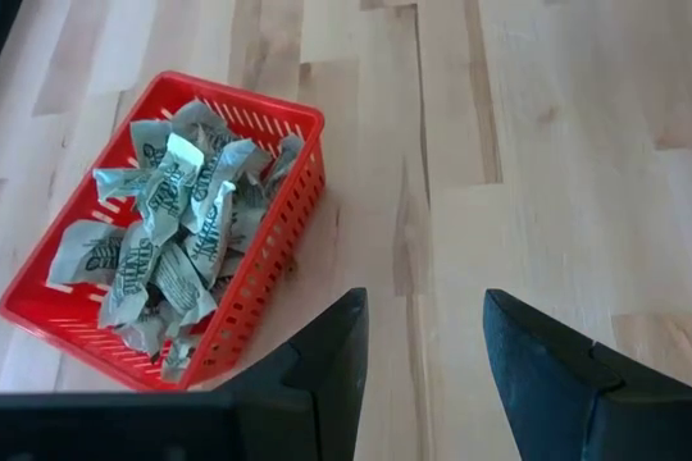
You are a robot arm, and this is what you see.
For alignment with the red basket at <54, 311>, how much vertical motion in the tool frame does the gripper need (centimetres)? Format: JSON Positive means up.

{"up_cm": -5.4}

Sideways distance, fingertips to the crinkled packet at <85, 261> (centimetres)? Format: JSON Use signs: + is right.

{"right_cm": -16.4}

How far must the end effector move forward until its tips are level with the red basket (centimetres)? Format: JSON

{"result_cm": 8.7}

Tell me whether the red basket is left or right of the end effector. Format: JSON

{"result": "left"}

